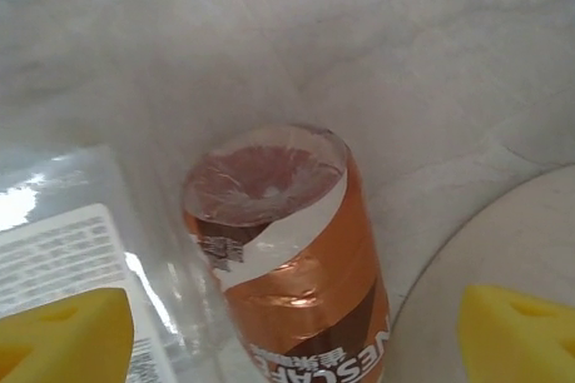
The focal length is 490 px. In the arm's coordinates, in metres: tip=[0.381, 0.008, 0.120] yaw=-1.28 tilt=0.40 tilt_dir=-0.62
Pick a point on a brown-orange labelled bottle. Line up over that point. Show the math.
Brown-orange labelled bottle: pixel (298, 287)
Going straight down, the gripper lands at: (239, 221)
Error right in the image ≈ 0.016 m
Error up in the image ≈ -0.020 m
Image right, in the arm's axes = (cos(yaw), sin(yaw)) = (cos(-1.28), sin(-1.28)) = (0.287, -0.958)
Image up, in the arm's axes = (-sin(yaw), cos(yaw)) = (0.958, 0.287)
Move = error right × image right + error up × image up = 0.016 × (0.287, -0.958) + (-0.020) × (0.958, 0.287) = (-0.015, -0.021) m
New position = tip + move = (0.381, 0.008) + (-0.015, -0.021) = (0.366, -0.013) m
Length of the move = √((-0.015)² + (-0.021)²) = 0.026 m
Lined up before moving (within 0.02 m)? 0.026 ≥ 0.02, so no
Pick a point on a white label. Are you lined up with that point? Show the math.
White label: pixel (4, 263)
Going straight down, the gripper lands at: (239, 221)
Error right in the image ≈ -0.060 m
Error up in the image ≈ -0.006 m
Image right, in the arm's axes = (cos(yaw), sin(yaw)) = (cos(-1.28), sin(-1.28)) = (0.287, -0.958)
Image up, in the arm's axes = (-sin(yaw), cos(yaw)) = (0.958, 0.287)
Move = error right × image right + error up × image up = -0.060 × (0.287, -0.958) + (-0.006) × (0.958, 0.287) = (-0.023, 0.056) m
New position = tip + move = (0.381, 0.008) + (-0.023, 0.056) = (0.358, 0.064) m
Length of the move = √((-0.023)² + 0.056²) = 0.061 m
Lined up (within 0.02 m)? 0.061 ≥ 0.02, so no
